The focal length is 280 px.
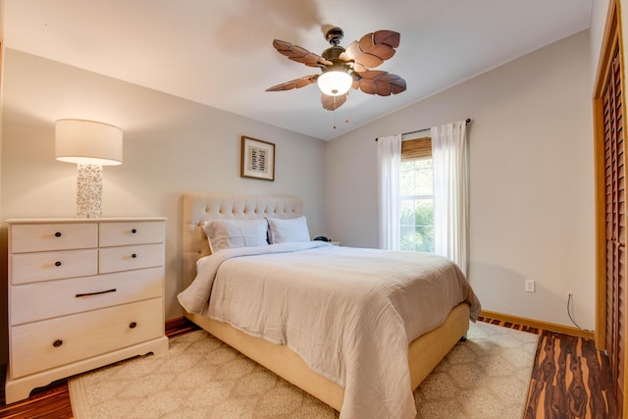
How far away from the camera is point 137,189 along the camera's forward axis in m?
2.52

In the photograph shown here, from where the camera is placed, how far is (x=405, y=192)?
3588 millimetres

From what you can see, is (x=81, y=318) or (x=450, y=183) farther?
(x=450, y=183)

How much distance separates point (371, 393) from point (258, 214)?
96.3 inches

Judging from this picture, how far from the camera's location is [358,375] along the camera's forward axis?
123cm

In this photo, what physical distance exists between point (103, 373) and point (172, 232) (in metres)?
1.23

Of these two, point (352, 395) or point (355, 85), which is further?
point (355, 85)

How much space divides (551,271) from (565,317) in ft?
1.34

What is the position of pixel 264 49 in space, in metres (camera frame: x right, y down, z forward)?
(-0.40, -1.31, 2.29)

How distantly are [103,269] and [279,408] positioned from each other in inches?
58.2

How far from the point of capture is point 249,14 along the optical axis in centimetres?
194

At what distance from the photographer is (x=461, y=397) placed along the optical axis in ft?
5.38

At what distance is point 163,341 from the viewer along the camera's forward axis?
2174 millimetres

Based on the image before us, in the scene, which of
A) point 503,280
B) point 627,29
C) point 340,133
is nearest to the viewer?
point 627,29

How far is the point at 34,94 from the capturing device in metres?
2.06

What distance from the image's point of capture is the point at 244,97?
9.77 feet

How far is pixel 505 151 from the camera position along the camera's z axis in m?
2.87

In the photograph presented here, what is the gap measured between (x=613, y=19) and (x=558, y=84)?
141cm

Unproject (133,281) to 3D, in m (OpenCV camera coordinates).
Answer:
(-1.32, 0.52, 2.05)

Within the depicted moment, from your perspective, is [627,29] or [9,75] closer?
[627,29]

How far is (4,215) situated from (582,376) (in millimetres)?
4076

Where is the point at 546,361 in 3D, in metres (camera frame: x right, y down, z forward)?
(1.70, 1.11, 2.05)

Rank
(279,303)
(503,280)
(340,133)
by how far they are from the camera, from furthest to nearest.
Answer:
(340,133), (503,280), (279,303)
